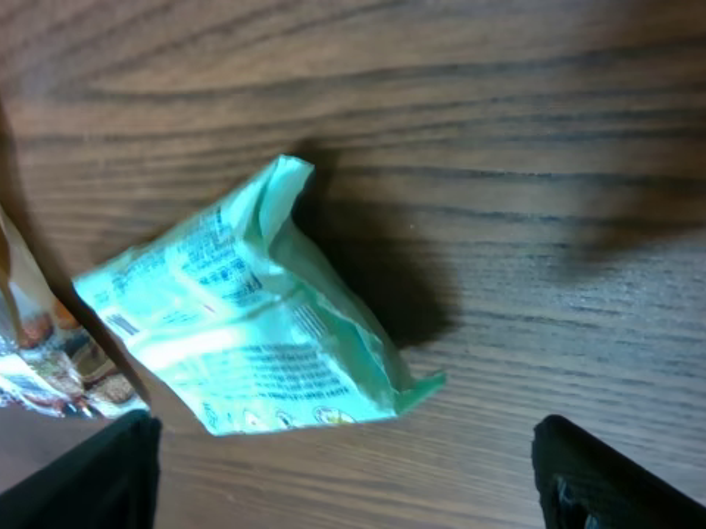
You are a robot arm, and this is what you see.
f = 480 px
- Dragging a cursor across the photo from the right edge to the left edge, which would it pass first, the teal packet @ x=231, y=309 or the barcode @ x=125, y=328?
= the teal packet
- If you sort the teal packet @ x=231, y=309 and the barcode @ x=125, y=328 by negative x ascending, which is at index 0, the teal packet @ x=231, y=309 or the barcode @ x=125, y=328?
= the teal packet
